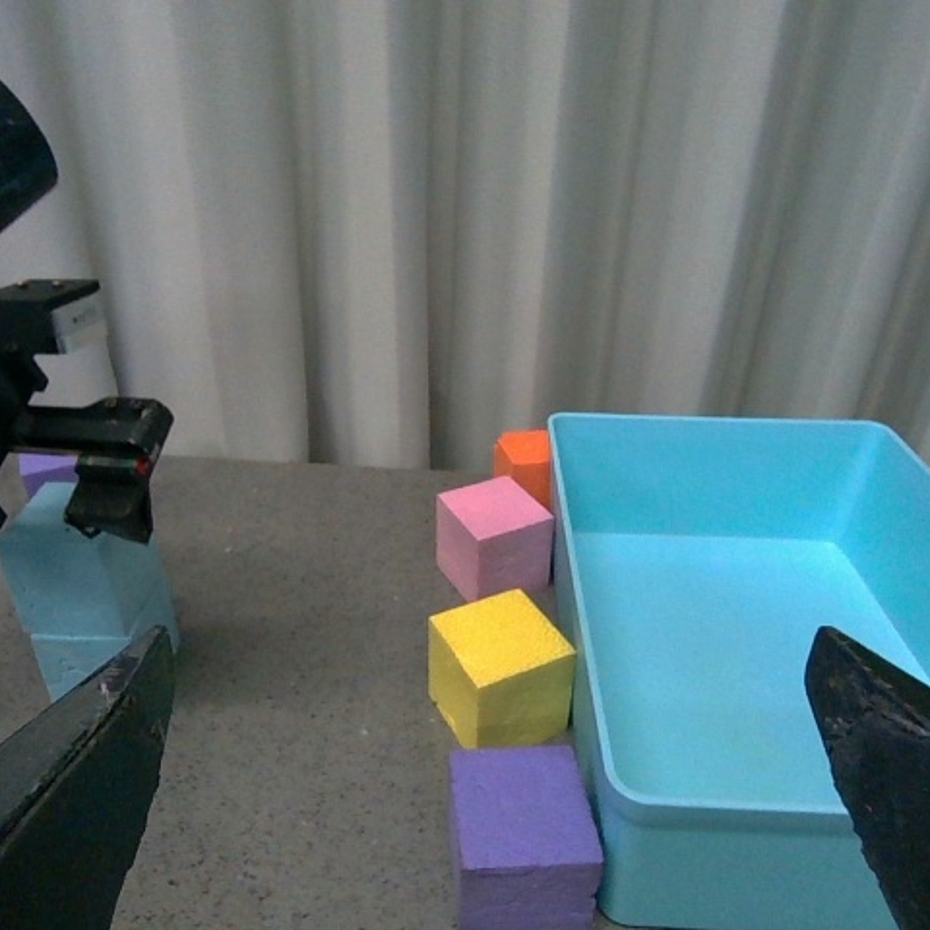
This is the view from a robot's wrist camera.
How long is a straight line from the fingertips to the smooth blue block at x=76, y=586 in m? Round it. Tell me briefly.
Looks like 0.35 meters.
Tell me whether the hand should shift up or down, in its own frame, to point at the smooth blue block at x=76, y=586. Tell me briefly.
It's down.
